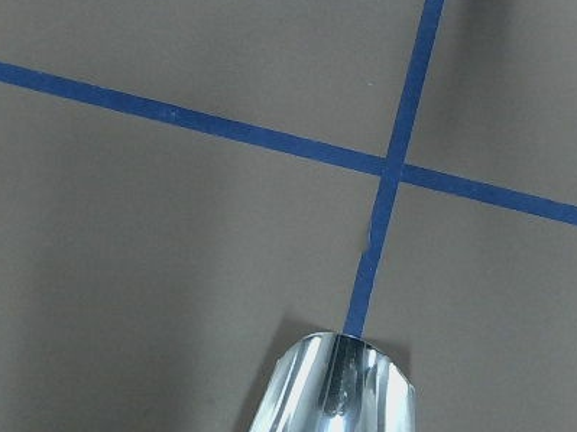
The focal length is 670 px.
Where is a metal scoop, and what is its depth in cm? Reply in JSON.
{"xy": [331, 429], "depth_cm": 32.8}
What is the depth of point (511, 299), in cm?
35.5
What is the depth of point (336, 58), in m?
0.354
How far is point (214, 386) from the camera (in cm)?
34.4
